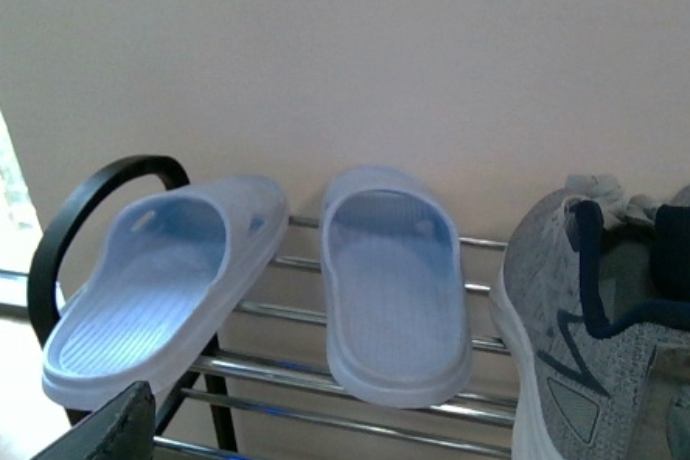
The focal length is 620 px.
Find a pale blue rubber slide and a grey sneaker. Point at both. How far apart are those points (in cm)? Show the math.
Pale blue rubber slide: pixel (397, 314), depth ≈ 37.3 cm
Grey sneaker: pixel (606, 322), depth ≈ 23.4 cm
Difference across the image ≈ 7.2 cm
Depth difference = 37.3 − 23.4 = 13.9 cm
Total distance = √(difference across the image² + depth difference²) = √(7.2² + 13.9²) = 15.7 cm
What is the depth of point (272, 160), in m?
0.53
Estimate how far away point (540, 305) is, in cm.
29.8
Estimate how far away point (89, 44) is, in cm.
50.9
